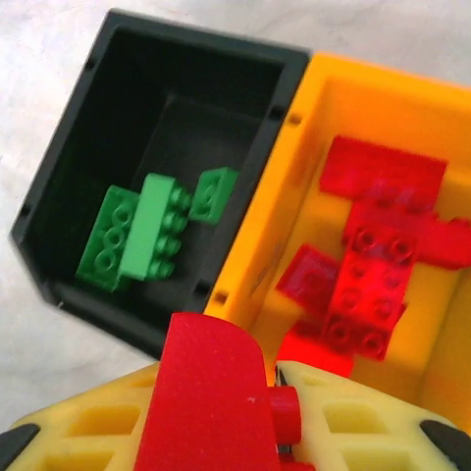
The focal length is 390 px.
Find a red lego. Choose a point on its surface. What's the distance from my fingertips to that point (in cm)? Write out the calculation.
Where the fingertips would meet: pixel (227, 382), depth ≈ 9.3 cm
Red lego: pixel (361, 169), depth ≈ 21.8 cm
Ahead = object depth − fingertip depth = 21.8 − 9.3 = 12.5 cm
Right of the fingertips ≈ 7.8 cm
Down from the fingertips ≈ -7.3 cm
Straight-line distance = √(ahead² + right² + down²) = √(12.5² + 7.8² + (-7.3)²) = 16.4 cm
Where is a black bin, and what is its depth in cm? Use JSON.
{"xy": [174, 100], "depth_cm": 28.3}
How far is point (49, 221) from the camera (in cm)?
22.3
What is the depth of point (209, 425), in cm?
5.7
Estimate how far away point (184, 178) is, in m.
0.27
